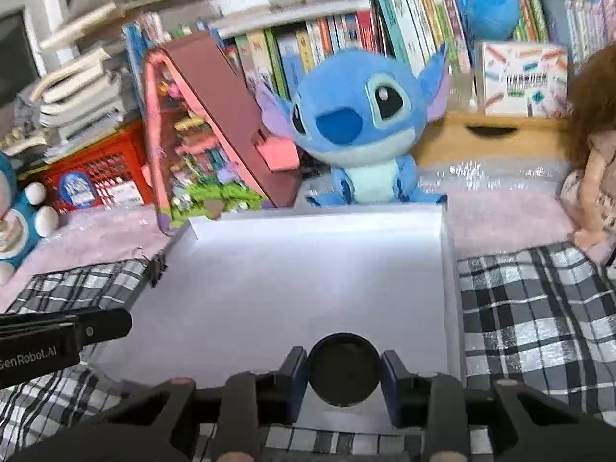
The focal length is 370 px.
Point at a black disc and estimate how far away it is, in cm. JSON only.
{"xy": [344, 369], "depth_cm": 14.7}
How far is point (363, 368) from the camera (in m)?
0.146
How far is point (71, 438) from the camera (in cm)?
5.1
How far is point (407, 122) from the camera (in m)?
0.328
